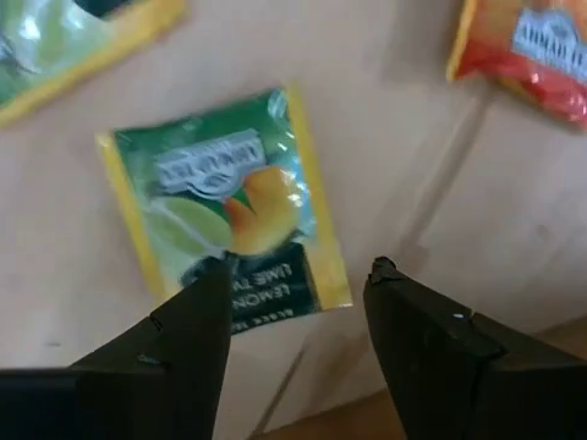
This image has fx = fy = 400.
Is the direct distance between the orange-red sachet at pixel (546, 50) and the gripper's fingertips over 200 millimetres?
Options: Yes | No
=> No
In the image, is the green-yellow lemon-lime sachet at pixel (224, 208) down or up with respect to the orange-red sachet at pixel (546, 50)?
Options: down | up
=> down
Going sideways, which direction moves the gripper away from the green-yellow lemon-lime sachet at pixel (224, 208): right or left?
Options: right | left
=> right
